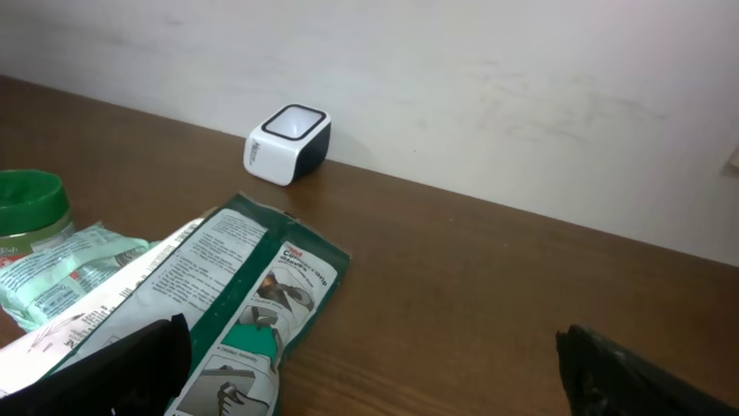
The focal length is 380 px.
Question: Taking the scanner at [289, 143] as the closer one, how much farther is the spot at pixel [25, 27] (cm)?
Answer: Approximately 19.6 centimetres.

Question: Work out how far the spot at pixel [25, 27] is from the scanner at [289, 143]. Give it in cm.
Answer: Approximately 64.3 centimetres.

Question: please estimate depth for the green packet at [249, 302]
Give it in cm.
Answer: Approximately 28.9 centimetres.

